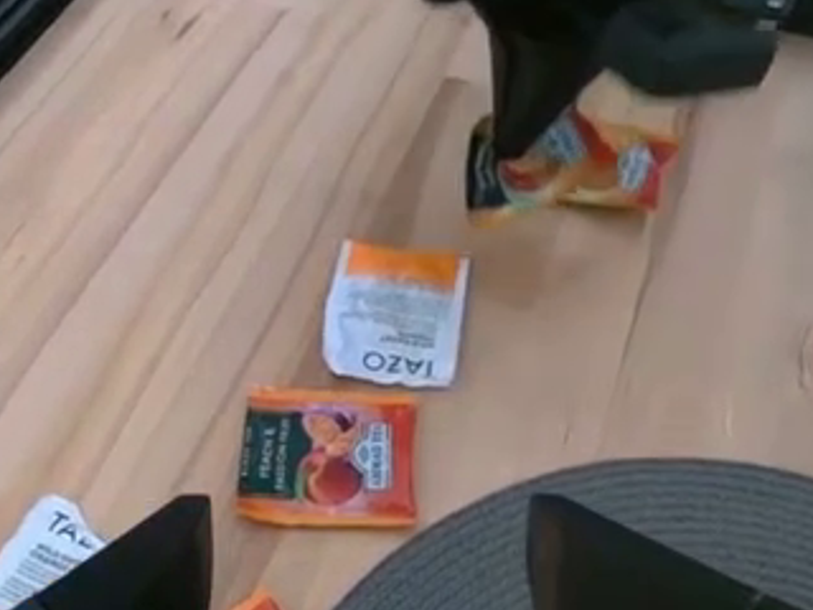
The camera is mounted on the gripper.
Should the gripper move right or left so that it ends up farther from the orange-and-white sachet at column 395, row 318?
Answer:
left
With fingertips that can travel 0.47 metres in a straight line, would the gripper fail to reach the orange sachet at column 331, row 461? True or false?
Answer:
false
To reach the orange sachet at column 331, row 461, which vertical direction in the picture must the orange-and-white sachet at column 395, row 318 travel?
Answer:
down
